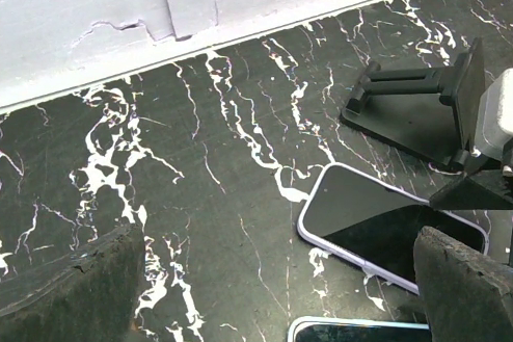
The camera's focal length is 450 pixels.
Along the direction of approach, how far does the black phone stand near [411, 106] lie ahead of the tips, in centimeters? approximately 24.6 cm
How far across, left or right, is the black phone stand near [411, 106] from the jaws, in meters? right 0.122 m
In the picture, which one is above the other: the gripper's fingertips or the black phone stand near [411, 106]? the black phone stand near [411, 106]
